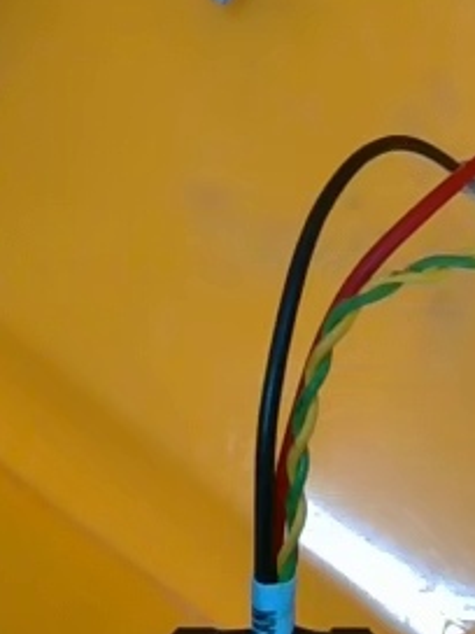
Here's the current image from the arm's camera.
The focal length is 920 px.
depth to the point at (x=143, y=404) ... 26.0 cm
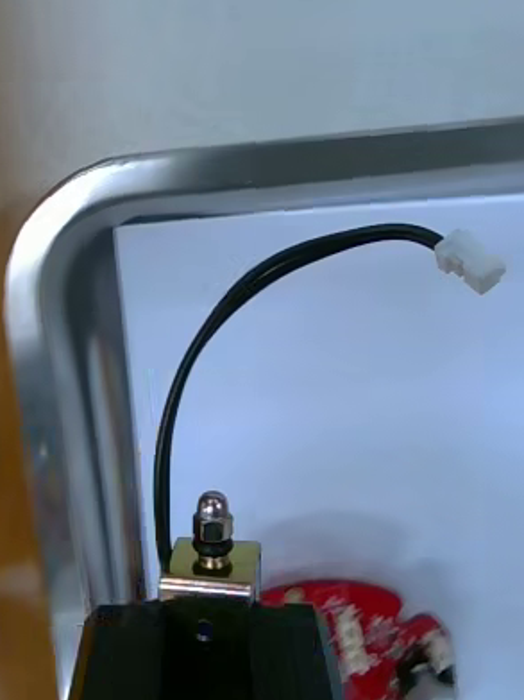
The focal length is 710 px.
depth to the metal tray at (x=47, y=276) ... 18.2 cm
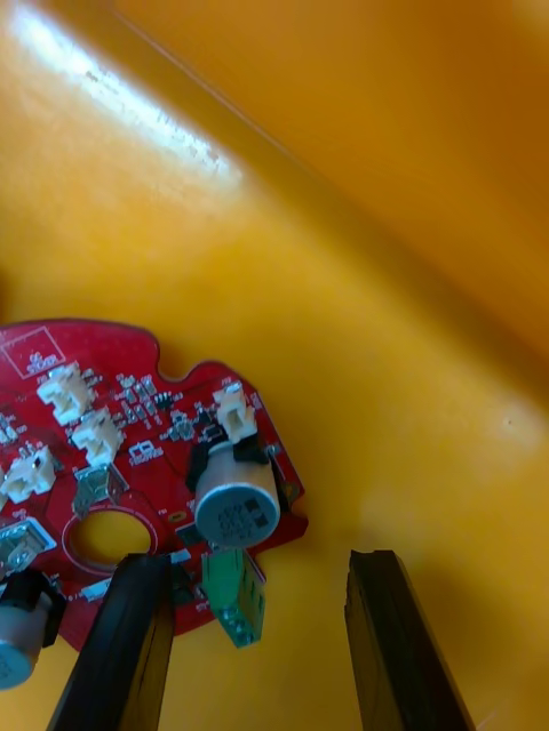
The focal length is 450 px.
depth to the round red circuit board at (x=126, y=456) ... 9.4 cm
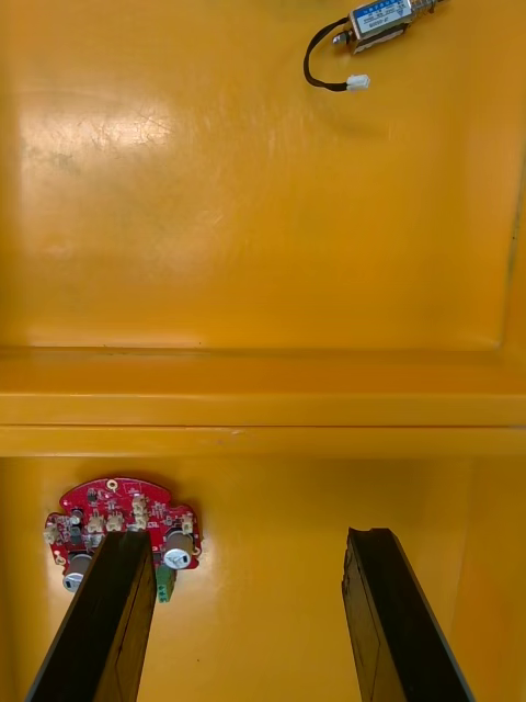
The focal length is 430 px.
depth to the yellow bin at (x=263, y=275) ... 24.2 cm
